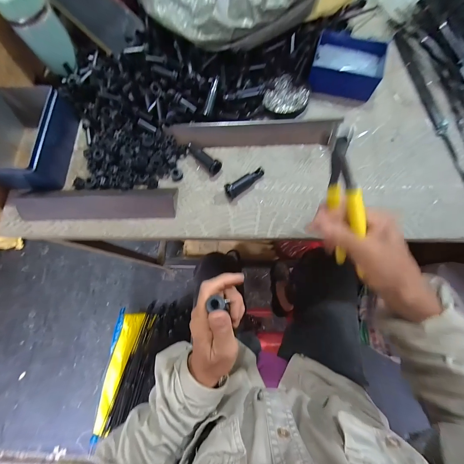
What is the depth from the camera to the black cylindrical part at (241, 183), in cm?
34.1
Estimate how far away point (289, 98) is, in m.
0.38
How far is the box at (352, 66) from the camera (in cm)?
38.0
